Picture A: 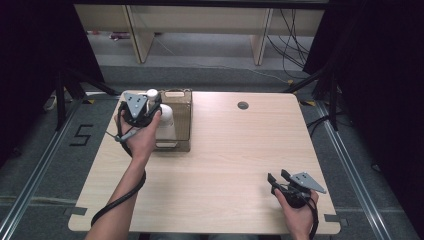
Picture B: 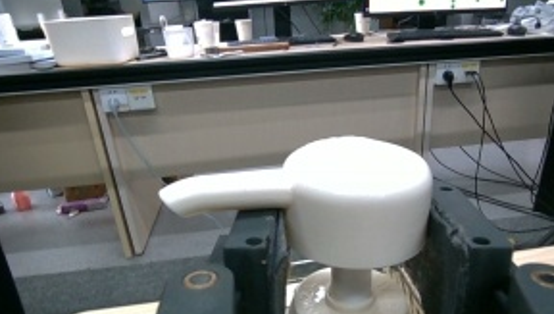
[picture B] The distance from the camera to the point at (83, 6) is 16.6 feet.
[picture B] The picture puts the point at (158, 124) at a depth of 5.0 feet.
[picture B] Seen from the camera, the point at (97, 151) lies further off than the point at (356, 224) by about 4.8 feet.
